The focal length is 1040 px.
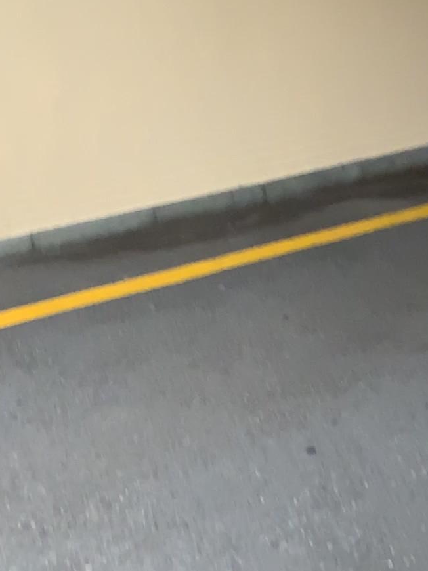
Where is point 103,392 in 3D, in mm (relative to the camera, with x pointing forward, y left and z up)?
(3251, 344, -333)

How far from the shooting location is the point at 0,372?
137 inches

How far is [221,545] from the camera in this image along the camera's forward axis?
2.36 meters

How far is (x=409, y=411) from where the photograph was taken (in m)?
2.94

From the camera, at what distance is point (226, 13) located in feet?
16.5

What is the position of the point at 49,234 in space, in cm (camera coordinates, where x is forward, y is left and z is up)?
(483, 76, 23)

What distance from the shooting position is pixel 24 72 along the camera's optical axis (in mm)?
4610

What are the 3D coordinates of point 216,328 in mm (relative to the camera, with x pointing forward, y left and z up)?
(3707, -11, -152)

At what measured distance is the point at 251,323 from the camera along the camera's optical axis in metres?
3.73

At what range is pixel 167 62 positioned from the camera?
16.2 ft

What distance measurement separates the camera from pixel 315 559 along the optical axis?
227 cm

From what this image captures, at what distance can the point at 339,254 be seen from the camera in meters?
4.47
